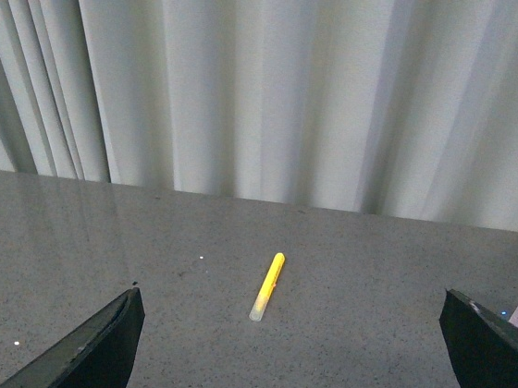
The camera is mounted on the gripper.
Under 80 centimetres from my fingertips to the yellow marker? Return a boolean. true
